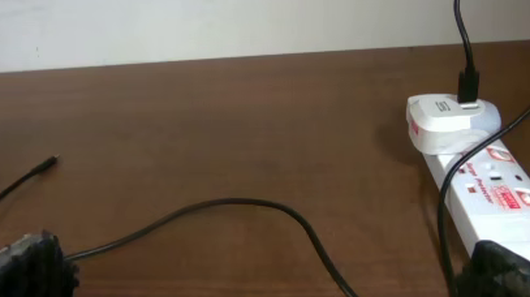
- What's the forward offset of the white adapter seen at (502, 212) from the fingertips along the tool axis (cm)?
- 16 cm
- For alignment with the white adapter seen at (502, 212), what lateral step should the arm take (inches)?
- right: 6 in
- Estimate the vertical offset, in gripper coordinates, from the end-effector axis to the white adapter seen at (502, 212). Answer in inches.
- down: 5 in
